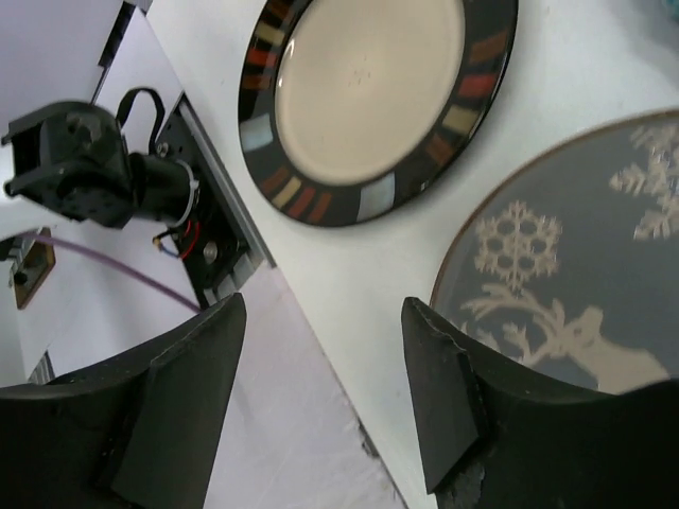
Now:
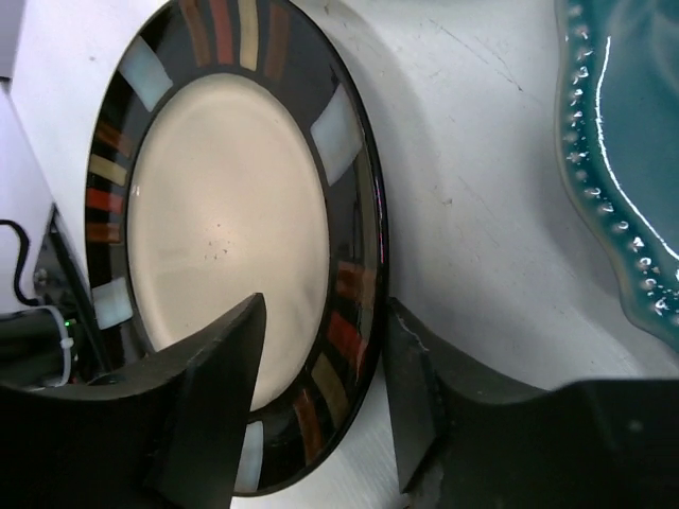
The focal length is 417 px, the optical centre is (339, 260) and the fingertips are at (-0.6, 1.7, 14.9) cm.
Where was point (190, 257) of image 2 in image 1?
[337, 88]
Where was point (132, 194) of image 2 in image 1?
[287, 49]
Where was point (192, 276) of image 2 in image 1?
[331, 100]
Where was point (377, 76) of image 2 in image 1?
out of view
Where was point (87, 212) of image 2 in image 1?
[245, 67]
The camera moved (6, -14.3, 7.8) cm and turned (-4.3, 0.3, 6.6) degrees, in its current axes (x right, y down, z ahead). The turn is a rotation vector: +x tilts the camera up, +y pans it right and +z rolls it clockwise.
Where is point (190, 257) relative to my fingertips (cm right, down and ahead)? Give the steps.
Match in image 1: (337, 88)
Lens distortion: small
Without the rotation = (337, 88) rotated by (4.3, -0.3, -6.6) degrees = (312, 52)
Disparity in y = 52 − 257 = -205 px
Pixels from centre = 52 − 260 = -208 px
Depth = (focal length × move down − pixels from centre × move ahead) / disparity = (417 × (-14.3) − (-208) × 7.8) / (-205) = (-5963.1 − (-1622.4)) / (-205) = -4340.7 / (-205) = 21.2 cm
Right of the camera = (x − centre x) × depth / focal length = (190 − 339) × 21.2 / 417 = -7.6 cm
Down from the camera = (y − centre y) × depth / focal length = (257 − 260) × 21.2 / 417 = -0.2 cm
From the fingertips = (right, down, depth) − fingertips = (-7.6, -0.2, 21.2) − (-0.6, 1.7, 14.9) = (-7.0, -1.9, 6.3) cm
Between the fingers? no
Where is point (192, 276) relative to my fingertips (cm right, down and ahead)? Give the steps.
Match in image 1: (331, 100)
Lens distortion: small
Without the rotation = (331, 100) rotated by (4.3, -0.3, -6.6) degrees = (308, 65)
Disparity in y = 65 − 276 = -211 px
Pixels from centre = 65 − 260 = -195 px
Depth = (focal length × move down − pixels from centre × move ahead) / disparity = (417 × (-14.3) − (-195) × 7.8) / (-211) = (-5963.1 − (-1521)) / (-211) = -4442.1 / (-211) = 21.1 cm
Right of the camera = (x − centre x) × depth / focal length = (192 − 339) × 21.1 / 417 = -7.4 cm
Down from the camera = (y − centre y) × depth / focal length = (276 − 260) × 21.1 / 417 = 0.8 cm
From the fingertips = (right, down, depth) − fingertips = (-7.4, 0.8, 21.1) − (-0.6, 1.7, 14.9) = (-6.8, -0.9, 6.2) cm
Between the fingers? no
